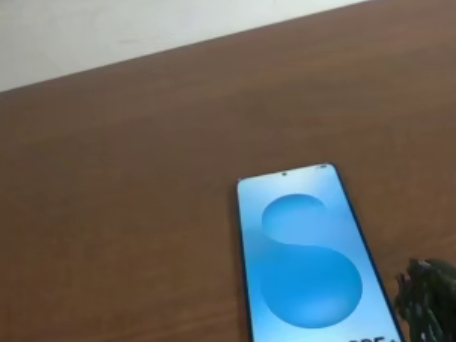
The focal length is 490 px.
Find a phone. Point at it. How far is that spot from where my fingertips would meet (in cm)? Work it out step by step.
Where the fingertips would meet: at (184, 281), depth ~ 9.5 cm
Phone: at (324, 326), depth ~ 25.2 cm
Ahead = object depth - fingertip depth = 25.2 - 9.5 = 15.7 cm
Right of the fingertips ~ 7.1 cm
Down from the fingertips ~ 7.9 cm
Straight-line distance = sqrt(ahead**2 + right**2 + down**2) = sqrt(15.7**2 + 7.1**2 + 7.9**2) = 19.0 cm
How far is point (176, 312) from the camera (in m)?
0.29
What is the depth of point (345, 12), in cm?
59.8
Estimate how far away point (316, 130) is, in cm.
41.0
